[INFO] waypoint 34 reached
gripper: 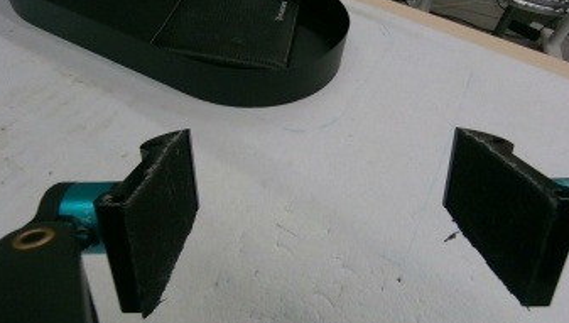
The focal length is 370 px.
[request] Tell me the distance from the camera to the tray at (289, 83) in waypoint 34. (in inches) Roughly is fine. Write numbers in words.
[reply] Nine inches.
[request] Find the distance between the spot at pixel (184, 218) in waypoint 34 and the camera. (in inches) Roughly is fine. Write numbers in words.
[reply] Four inches.
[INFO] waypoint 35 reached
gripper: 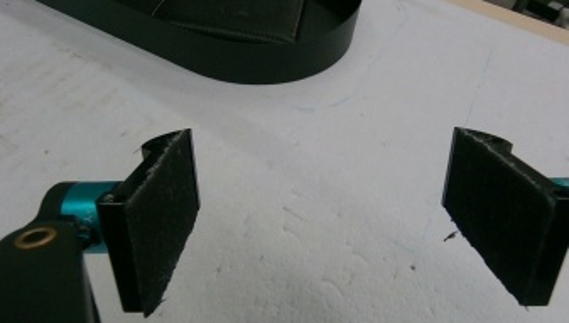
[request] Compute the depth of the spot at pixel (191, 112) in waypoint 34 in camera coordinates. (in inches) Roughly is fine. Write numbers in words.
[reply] Nine inches.
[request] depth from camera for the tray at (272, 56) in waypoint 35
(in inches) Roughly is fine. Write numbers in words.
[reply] Nine inches.
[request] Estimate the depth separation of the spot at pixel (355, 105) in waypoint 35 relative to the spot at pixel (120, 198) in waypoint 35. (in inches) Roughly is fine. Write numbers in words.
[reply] Six inches.
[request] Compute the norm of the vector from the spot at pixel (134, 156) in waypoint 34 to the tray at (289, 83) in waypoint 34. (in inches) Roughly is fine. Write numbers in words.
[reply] Four inches.
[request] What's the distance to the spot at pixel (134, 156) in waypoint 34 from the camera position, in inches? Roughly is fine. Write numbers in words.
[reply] Eight inches.
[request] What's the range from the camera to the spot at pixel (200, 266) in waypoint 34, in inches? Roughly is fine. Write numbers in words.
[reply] Seven inches.
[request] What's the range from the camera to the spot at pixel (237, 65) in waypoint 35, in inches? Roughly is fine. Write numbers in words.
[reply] Nine inches.
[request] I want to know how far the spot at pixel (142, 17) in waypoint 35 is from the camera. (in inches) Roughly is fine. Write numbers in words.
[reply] Nine inches.
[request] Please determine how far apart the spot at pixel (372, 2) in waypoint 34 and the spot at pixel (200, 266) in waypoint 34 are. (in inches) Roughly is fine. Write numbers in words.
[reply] Fourteen inches.
